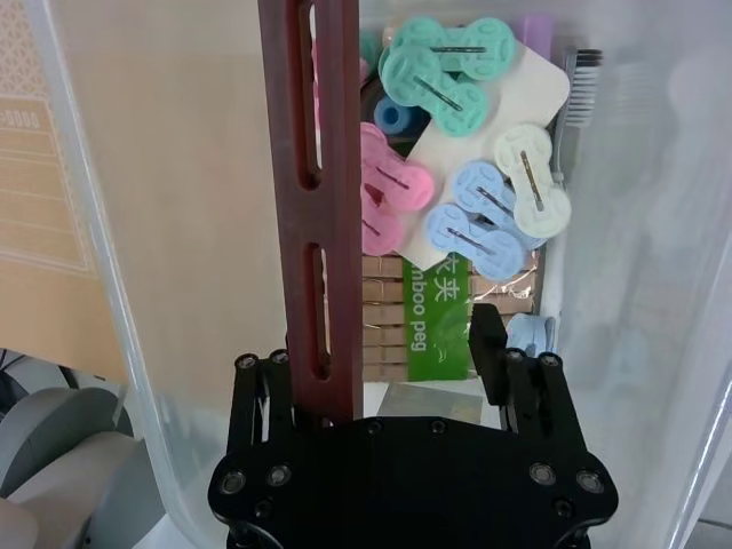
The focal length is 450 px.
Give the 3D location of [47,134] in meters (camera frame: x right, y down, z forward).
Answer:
(-0.279, -0.124, 0.392)

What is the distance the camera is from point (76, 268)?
449mm

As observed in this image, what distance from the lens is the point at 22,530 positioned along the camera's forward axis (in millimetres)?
415

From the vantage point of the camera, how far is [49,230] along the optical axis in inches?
17.31

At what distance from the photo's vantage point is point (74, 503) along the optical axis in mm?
477

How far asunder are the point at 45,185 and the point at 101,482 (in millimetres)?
331

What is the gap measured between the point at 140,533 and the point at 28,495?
0.141 metres

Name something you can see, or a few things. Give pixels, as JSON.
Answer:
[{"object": "clothespins", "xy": [480, 195]}]

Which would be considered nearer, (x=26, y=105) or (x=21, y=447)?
(x=26, y=105)

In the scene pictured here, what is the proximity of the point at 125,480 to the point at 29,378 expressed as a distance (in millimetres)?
976

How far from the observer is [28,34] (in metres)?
0.359

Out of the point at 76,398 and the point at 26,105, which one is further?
the point at 76,398

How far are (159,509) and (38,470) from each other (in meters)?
0.182

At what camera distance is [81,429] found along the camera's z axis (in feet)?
1.887

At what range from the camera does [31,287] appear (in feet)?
1.591

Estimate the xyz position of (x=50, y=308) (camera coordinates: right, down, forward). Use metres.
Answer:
(-0.344, 0.036, 0.489)

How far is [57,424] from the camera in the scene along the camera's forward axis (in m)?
0.543
